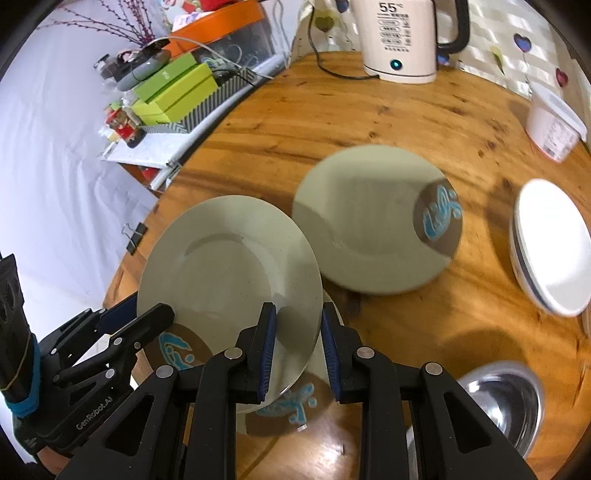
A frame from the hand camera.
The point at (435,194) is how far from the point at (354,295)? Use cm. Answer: 11.6
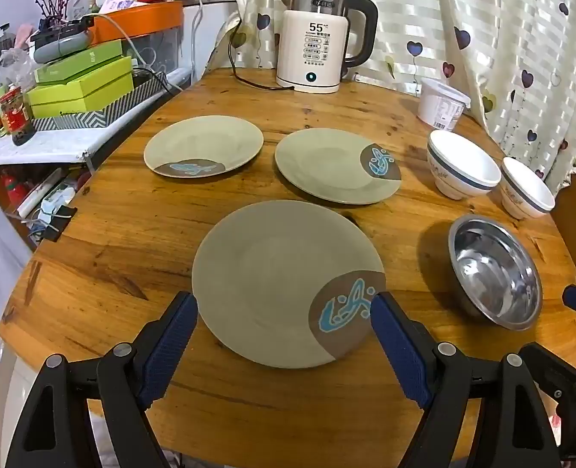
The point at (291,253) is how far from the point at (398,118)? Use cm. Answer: 40.6
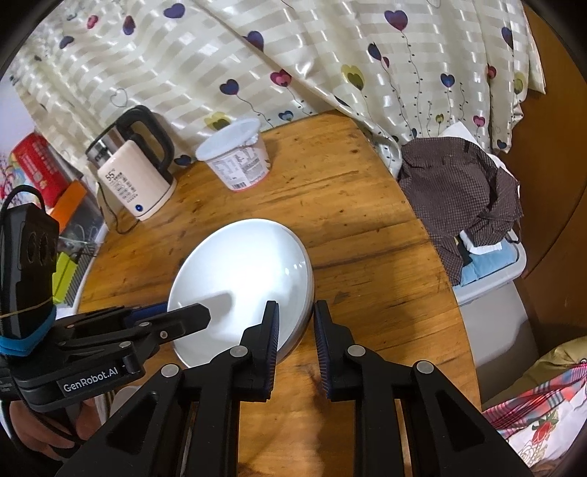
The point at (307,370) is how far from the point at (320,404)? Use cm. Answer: 3.4
